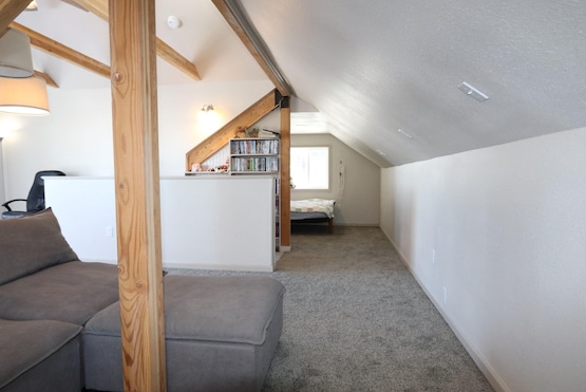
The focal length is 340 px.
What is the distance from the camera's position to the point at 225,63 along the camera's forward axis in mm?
5236

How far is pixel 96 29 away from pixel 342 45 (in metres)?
4.32

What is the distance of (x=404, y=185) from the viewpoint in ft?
15.1

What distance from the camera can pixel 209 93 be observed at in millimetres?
5533

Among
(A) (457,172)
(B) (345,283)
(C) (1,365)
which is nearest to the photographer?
(C) (1,365)

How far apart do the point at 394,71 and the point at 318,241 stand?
4166 millimetres

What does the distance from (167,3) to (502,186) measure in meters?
4.38

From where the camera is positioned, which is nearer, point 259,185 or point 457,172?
point 457,172

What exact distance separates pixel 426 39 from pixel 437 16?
19 cm

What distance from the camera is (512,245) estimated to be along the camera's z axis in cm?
168

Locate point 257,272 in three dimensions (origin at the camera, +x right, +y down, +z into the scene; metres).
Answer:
(-0.42, 0.89, 3.95)

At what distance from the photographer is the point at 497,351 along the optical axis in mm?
1779

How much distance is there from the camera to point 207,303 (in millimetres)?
1690

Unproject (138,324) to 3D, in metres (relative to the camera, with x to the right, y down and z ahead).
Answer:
(-0.65, 0.54, 1.41)

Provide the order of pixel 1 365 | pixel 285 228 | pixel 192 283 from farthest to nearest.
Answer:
pixel 285 228
pixel 192 283
pixel 1 365

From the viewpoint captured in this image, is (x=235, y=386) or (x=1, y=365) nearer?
(x=1, y=365)

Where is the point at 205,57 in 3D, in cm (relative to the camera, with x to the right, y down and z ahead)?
(-133, -208, 520)

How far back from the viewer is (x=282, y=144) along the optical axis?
5.14 m

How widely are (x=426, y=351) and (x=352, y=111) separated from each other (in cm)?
237

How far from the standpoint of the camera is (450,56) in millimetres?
1380

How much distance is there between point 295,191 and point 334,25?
19.9 ft

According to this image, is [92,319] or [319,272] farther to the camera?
[319,272]

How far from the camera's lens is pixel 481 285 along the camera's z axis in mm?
2017
